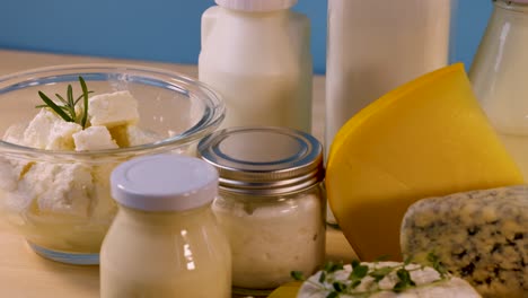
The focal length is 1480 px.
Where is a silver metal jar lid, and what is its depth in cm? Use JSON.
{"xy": [264, 159], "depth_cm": 88.0}
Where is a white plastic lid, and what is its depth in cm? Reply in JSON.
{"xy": [164, 183], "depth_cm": 76.5}
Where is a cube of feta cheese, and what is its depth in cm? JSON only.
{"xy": [113, 110], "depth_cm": 87.0}
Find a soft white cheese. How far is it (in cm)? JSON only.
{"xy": [58, 187], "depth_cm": 84.6}
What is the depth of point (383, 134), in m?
0.83
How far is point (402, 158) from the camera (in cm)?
83.6
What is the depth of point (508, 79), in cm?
87.7
